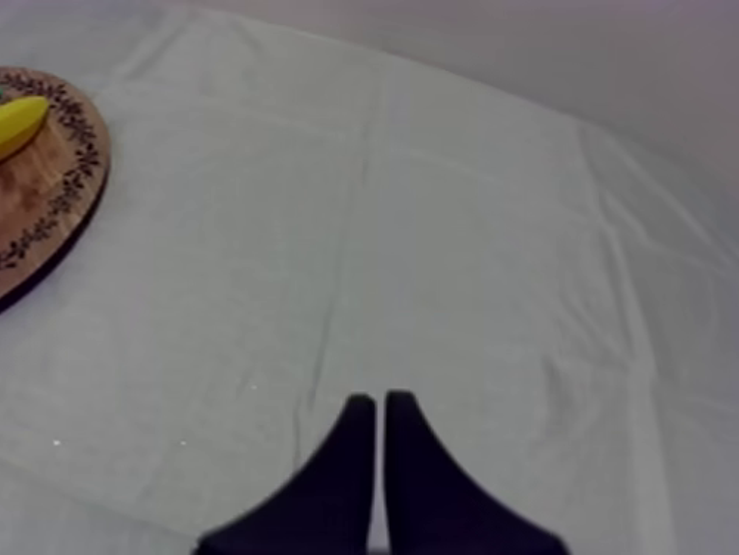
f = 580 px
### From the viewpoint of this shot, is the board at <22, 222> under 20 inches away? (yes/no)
yes

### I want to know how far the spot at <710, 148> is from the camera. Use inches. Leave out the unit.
23.6

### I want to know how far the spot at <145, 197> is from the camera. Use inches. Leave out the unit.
14.8

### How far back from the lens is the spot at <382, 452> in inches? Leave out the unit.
3.5

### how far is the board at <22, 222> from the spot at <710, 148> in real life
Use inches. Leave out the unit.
27.9

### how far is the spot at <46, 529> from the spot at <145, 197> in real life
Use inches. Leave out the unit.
9.2

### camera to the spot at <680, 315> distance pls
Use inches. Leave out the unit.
16.4

